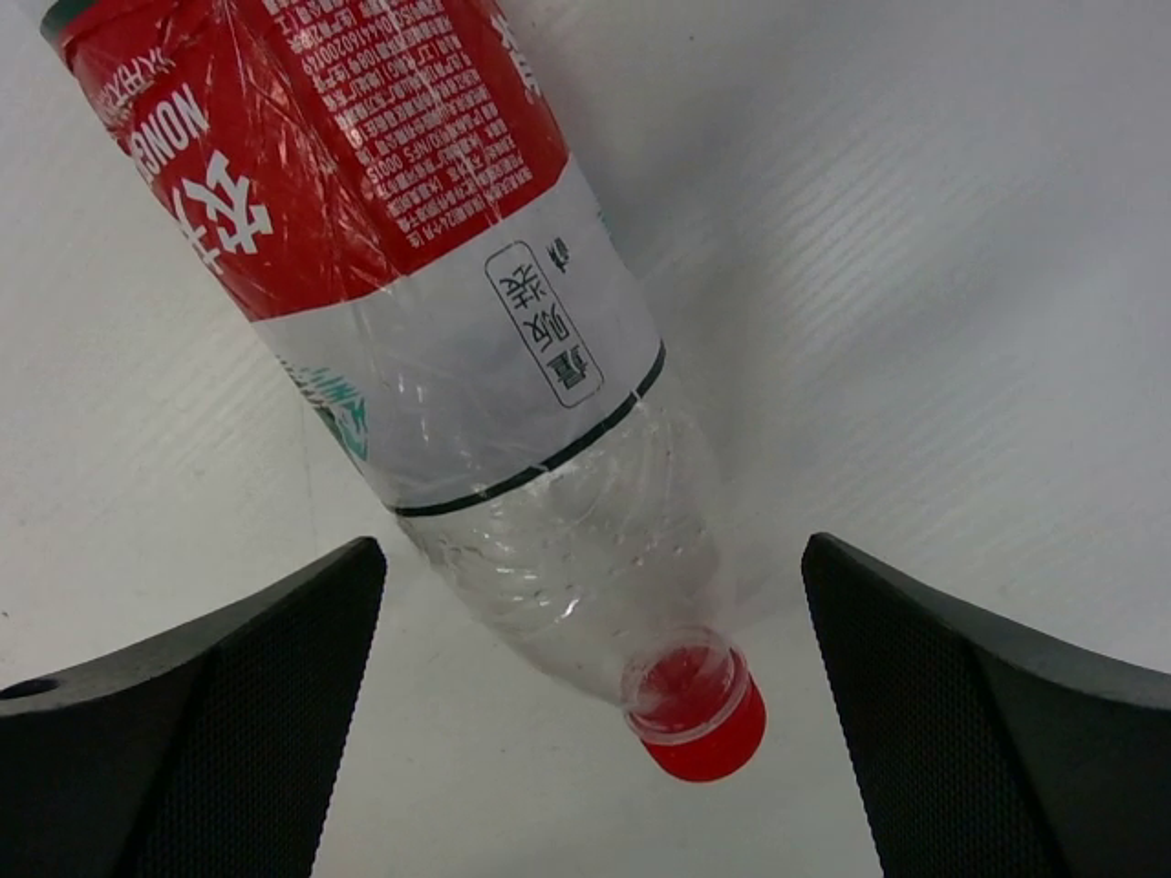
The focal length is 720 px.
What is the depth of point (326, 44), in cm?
8.9
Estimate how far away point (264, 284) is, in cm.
10.4
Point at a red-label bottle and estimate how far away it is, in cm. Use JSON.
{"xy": [423, 275], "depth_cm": 10.1}
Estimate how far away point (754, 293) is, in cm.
16.3
